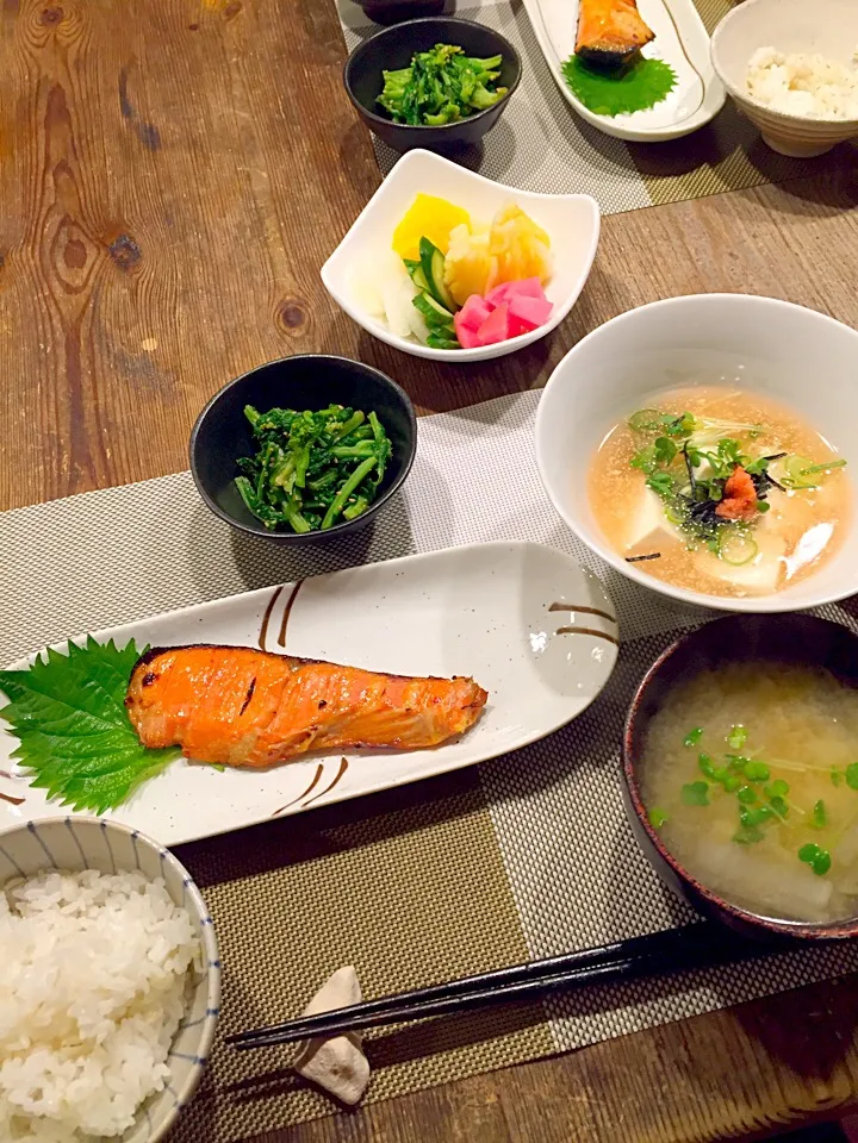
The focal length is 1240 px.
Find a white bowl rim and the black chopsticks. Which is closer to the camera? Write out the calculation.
White bowl rim: pixel (480, 349), depth ≈ 55.8 cm
Black chopsticks: pixel (527, 984), depth ≈ 43.9 cm
Compare the depths: 43.9 < 55.8
Answer: black chopsticks
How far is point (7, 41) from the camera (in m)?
0.74
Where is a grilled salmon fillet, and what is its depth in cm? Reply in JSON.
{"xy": [286, 706], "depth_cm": 48.8}
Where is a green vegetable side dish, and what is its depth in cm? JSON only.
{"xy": [312, 467], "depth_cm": 53.2}
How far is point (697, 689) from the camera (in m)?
0.45
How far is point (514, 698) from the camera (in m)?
0.49
